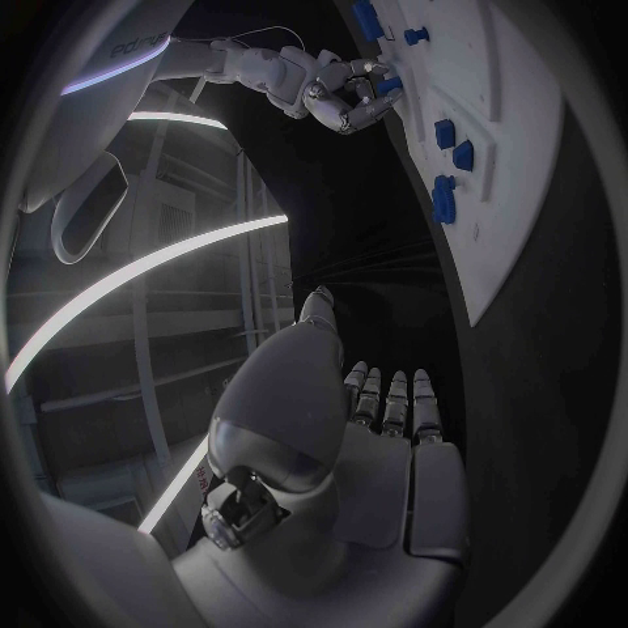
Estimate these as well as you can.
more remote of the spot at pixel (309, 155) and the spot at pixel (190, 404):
The spot at pixel (190, 404).
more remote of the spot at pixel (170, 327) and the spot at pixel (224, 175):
The spot at pixel (224, 175).
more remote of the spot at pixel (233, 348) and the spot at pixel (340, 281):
The spot at pixel (233, 348).
